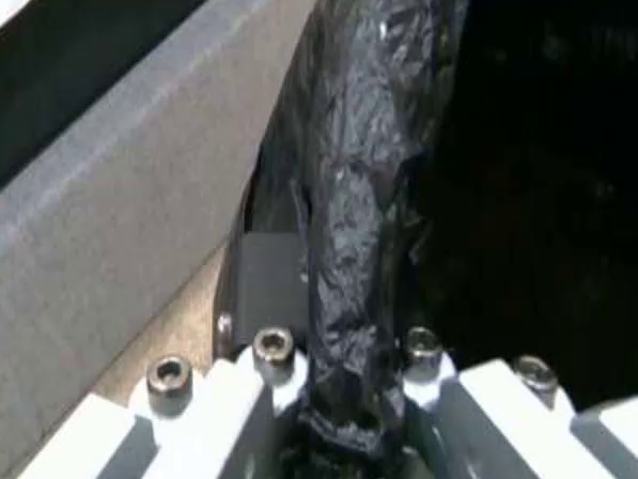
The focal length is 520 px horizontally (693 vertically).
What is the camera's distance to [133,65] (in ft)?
1.401

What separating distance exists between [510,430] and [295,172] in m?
0.067

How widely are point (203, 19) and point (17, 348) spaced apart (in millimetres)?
266

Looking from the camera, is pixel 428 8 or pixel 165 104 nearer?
pixel 428 8

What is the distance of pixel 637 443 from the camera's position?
7.9 centimetres

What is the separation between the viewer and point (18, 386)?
40.8cm

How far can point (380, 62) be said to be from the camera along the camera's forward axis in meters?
0.100

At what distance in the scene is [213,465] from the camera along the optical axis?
73 millimetres

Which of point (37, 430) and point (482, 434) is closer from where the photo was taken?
point (482, 434)

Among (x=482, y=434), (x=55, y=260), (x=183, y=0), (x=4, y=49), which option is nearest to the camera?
(x=482, y=434)

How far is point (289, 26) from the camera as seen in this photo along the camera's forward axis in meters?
0.543

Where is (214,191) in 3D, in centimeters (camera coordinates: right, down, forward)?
(-10.5, -3.6, 51.5)

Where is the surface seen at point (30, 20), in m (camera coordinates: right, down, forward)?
(-0.197, -0.112, 0.335)

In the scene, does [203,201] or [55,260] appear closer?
[55,260]

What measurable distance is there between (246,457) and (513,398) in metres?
0.042

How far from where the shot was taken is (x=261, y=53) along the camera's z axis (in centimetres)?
51.7

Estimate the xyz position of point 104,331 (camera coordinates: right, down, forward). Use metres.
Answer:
(-0.196, 0.063, 0.460)

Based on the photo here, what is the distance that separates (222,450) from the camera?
75 mm

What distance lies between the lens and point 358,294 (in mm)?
95

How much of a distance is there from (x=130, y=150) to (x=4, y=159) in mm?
96

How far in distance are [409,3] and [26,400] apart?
43.5 centimetres

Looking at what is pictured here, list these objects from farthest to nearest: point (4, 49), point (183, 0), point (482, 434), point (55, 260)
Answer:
point (183, 0) > point (55, 260) > point (4, 49) > point (482, 434)

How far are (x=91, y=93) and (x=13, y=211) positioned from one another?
0.304 feet
